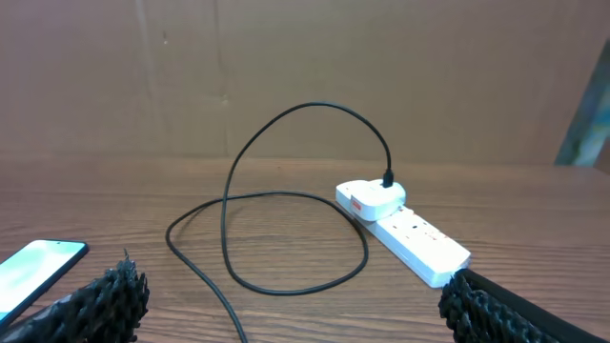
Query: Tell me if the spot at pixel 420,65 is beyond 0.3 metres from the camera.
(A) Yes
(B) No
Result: A
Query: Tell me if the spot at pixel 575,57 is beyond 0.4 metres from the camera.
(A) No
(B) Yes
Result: B
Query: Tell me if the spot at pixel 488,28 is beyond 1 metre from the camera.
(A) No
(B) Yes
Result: A
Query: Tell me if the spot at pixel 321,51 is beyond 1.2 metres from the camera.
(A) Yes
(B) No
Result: B
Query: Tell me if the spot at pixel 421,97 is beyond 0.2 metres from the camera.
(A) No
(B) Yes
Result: B
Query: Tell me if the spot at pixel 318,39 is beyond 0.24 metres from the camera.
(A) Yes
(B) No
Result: A
